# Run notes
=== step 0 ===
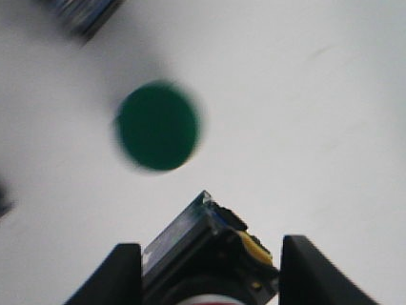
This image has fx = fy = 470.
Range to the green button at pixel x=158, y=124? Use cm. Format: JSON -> {"answer_cm": 20.6}
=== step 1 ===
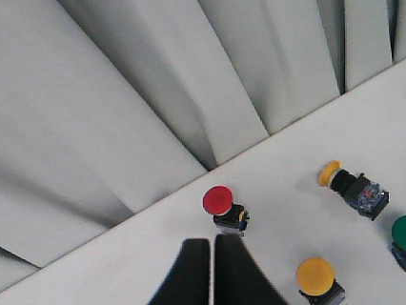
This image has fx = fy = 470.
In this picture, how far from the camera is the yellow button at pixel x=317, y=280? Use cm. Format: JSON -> {"answer_cm": 46.7}
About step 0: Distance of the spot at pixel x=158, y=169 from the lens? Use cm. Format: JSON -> {"answer_cm": 20.7}
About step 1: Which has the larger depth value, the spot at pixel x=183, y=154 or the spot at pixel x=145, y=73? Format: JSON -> {"answer": "spot at pixel x=183, y=154"}
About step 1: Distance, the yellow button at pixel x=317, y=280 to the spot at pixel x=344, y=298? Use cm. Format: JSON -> {"answer_cm": 8.0}
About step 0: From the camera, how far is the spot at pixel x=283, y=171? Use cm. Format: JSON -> {"answer_cm": 29.0}
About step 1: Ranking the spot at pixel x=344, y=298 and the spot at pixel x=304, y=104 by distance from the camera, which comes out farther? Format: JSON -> {"answer": "spot at pixel x=304, y=104"}
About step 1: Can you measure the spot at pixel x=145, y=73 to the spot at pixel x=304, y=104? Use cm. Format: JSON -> {"answer_cm": 24.4}
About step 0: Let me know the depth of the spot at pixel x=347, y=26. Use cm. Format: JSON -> {"answer_cm": 28.9}
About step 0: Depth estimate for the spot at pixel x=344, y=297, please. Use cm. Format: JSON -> {"answer_cm": 8.3}
